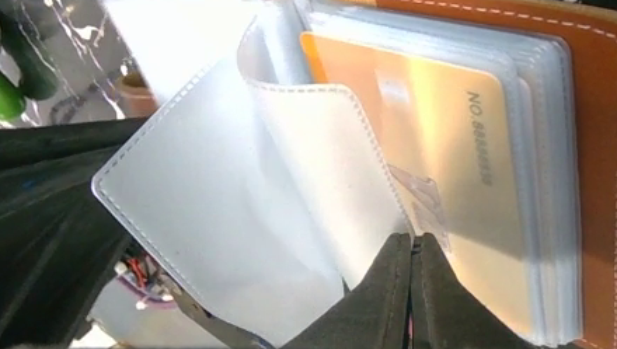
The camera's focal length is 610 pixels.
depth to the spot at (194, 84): 15.5 centimeters
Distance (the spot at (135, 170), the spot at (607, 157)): 11.2 centimeters
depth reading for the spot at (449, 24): 11.5 centimeters
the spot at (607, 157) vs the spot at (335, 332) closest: the spot at (335, 332)
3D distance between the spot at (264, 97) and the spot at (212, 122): 2.3 centimeters
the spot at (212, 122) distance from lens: 16.0 centimeters
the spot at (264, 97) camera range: 14.2 centimeters
